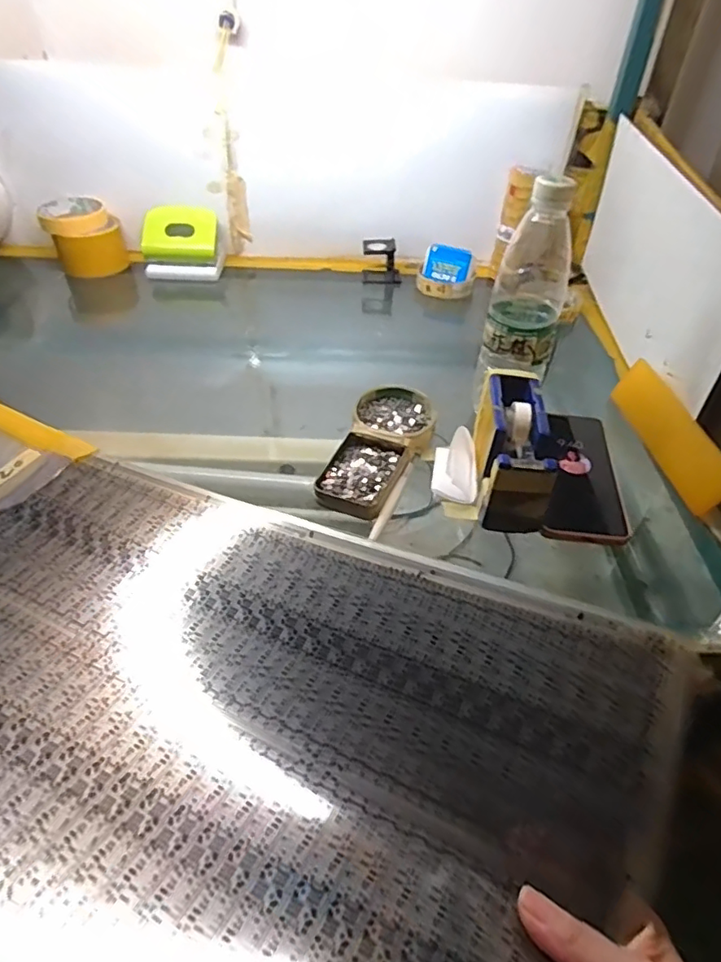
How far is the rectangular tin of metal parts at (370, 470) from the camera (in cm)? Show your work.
Edges: (384, 439), (338, 512)
Physical span ≈ 7.7 cm
Apparent span = √((384 − 338)² + (512 − 439)²) = 86 px
Focal length ≈ 580 px
Distance = focal length × physical span ÷ apparent span = 580 × 7.7 ÷ 86 = 51.9 cm
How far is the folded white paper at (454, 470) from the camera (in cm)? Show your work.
Edges: (461, 425), (460, 505)
Physical span ≈ 7.1 cm
Apparent span = √((461 − 460)² + (505 − 425)²) = 80 px
Distance = focal length × physical span ÷ apparent span = 580 × 7.1 ÷ 80 = 51.5 cm
